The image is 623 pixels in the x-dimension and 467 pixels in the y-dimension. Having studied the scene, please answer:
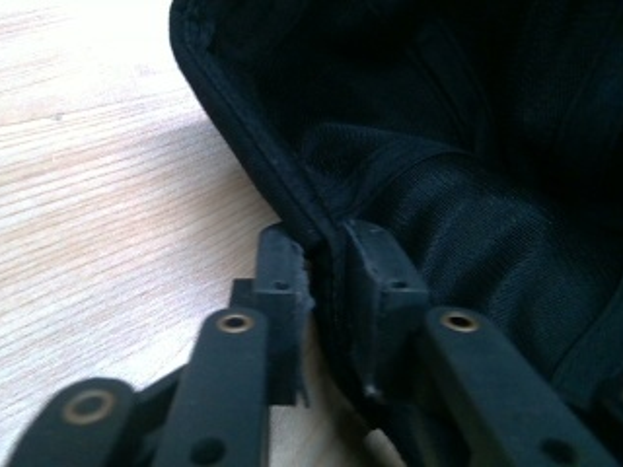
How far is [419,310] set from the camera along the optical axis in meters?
0.075

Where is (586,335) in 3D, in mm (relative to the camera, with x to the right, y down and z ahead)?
(65, 24, 105)

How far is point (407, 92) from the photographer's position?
166 mm

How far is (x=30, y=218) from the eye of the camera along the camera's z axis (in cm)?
11.1

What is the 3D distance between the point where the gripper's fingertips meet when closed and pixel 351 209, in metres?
0.013

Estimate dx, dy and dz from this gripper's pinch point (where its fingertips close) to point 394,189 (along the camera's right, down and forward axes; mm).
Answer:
(22, -14, 6)

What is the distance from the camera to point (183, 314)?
0.361 feet

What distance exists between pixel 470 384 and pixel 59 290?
0.098 m

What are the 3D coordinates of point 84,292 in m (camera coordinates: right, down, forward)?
(-0.059, 0.015, 0.105)

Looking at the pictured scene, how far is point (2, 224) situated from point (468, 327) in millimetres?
117

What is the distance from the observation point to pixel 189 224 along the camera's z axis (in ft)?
0.409

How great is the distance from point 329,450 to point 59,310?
76 mm

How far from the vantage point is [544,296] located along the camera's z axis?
10.7cm

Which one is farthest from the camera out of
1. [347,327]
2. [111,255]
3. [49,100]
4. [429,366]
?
[49,100]

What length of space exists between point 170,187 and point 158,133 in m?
0.023

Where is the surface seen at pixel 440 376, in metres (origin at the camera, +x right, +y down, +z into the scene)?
(0.019, 0.021, 0.063)

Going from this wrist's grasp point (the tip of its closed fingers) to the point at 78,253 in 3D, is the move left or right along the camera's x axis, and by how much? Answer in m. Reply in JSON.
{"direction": "left", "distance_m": 0.064}

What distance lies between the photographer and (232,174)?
0.456 ft

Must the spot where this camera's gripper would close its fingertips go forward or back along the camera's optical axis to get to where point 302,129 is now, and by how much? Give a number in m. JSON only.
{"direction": "forward", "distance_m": 0.023}

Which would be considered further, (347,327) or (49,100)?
(49,100)

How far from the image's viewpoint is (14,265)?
0.103 m

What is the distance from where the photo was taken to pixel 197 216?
127mm

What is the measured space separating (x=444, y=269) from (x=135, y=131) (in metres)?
0.106

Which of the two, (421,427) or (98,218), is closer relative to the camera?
(421,427)

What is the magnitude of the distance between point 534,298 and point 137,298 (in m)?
0.100

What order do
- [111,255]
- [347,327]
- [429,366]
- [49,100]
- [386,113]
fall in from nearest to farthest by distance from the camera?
1. [429,366]
2. [347,327]
3. [111,255]
4. [49,100]
5. [386,113]

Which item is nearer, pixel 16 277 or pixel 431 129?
pixel 16 277
